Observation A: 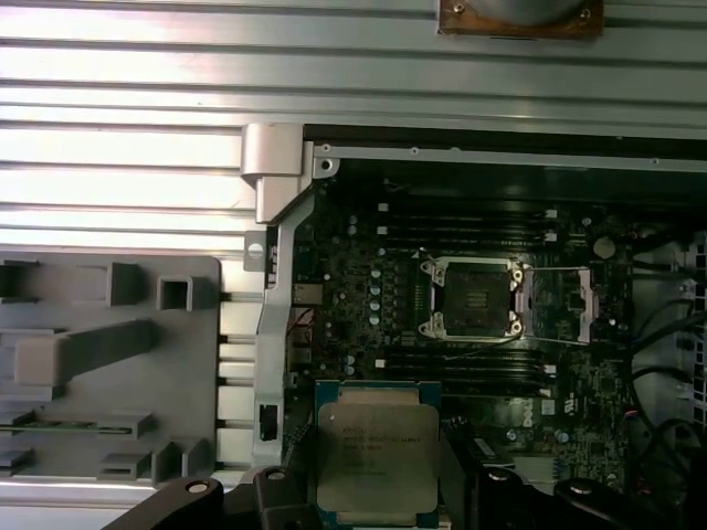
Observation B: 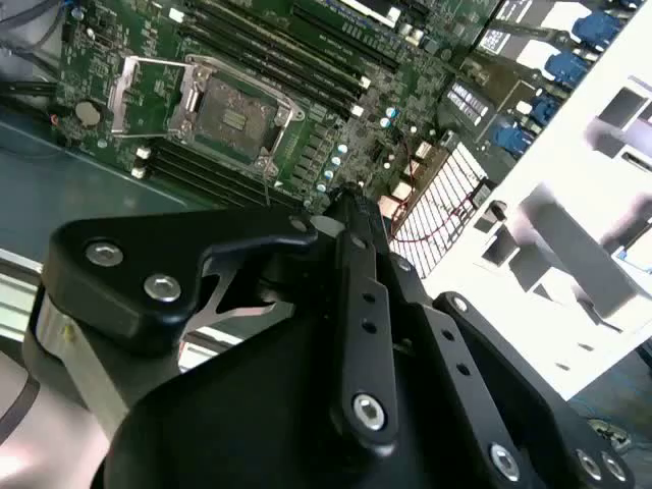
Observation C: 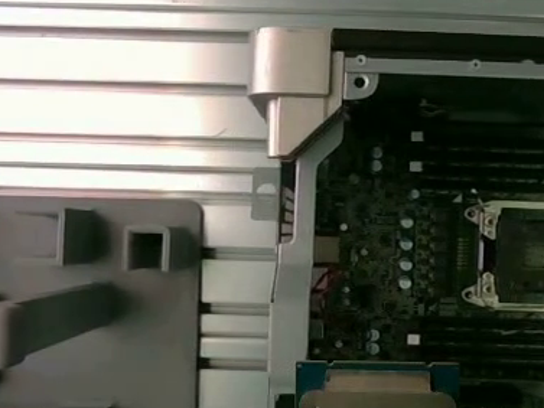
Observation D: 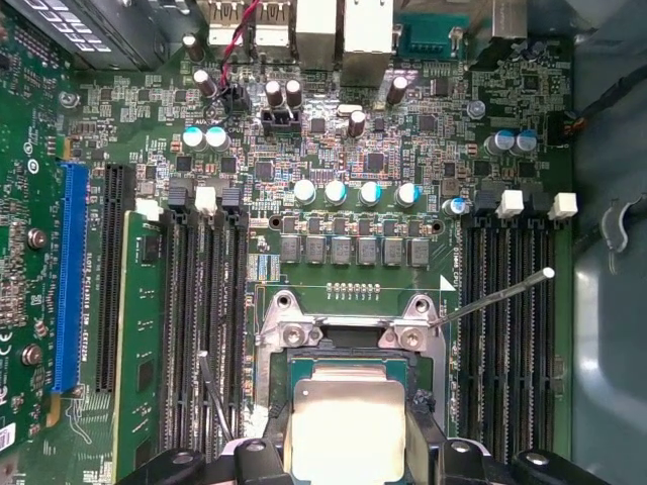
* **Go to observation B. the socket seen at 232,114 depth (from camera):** 335mm.
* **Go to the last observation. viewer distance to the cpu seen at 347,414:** 151mm.
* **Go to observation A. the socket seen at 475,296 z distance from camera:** 392mm.
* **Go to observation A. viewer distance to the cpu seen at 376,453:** 153mm.
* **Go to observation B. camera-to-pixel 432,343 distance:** 90mm.
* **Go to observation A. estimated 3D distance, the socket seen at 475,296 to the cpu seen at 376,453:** 263mm.
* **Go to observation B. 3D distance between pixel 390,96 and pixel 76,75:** 256mm.
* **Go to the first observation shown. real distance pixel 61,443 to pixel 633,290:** 555mm.
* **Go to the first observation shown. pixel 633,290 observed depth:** 408mm.
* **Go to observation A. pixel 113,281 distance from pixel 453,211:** 303mm.
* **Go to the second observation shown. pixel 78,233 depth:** 78mm.
